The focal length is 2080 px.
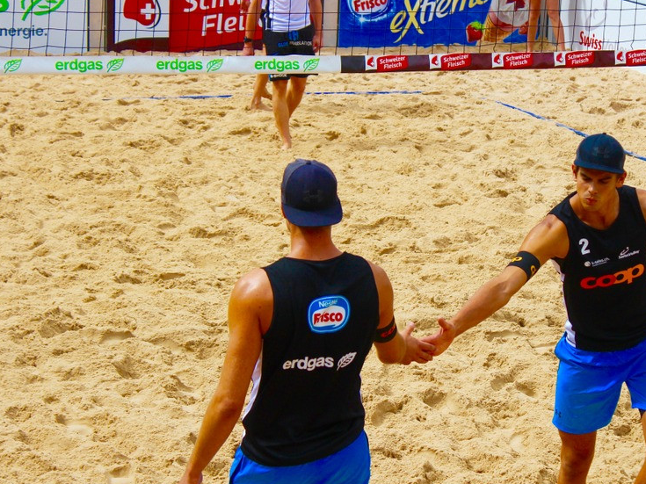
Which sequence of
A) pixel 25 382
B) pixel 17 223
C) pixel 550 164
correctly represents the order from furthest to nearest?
1. pixel 550 164
2. pixel 17 223
3. pixel 25 382

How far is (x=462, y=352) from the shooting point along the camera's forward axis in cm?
956

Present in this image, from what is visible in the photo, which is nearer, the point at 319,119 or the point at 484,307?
the point at 484,307

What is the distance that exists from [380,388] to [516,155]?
19.2 ft

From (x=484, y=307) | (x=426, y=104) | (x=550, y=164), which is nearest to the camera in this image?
(x=484, y=307)

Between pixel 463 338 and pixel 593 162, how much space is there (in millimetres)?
3456

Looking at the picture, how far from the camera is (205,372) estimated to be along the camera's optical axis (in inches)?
357

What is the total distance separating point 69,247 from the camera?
1133 centimetres

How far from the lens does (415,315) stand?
10.0m

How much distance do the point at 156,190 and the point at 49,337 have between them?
137 inches

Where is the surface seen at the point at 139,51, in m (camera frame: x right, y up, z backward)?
(-1.88, 1.95, -21.36)

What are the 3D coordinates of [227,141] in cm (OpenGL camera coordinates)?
(-68, 71, -1473)

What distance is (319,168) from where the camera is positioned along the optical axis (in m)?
5.26

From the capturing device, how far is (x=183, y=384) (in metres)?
8.89

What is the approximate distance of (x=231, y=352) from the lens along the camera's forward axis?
16.6ft

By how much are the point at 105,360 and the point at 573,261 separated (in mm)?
3024

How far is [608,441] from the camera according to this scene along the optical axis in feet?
27.0

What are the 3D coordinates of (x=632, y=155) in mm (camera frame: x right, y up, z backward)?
(2201, 619, -14782)

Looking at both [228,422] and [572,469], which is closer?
[228,422]

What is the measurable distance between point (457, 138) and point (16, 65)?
3.82 meters

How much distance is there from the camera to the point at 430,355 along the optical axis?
20.3 feet

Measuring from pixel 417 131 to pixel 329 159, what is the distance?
4.78 feet

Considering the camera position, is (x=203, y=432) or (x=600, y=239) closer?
(x=203, y=432)
